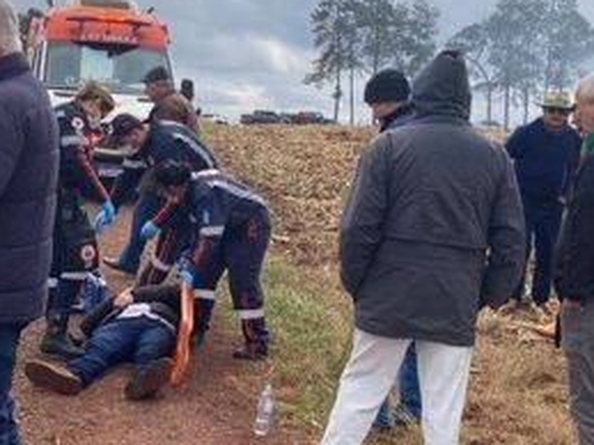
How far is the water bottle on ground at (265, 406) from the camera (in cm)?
569.5
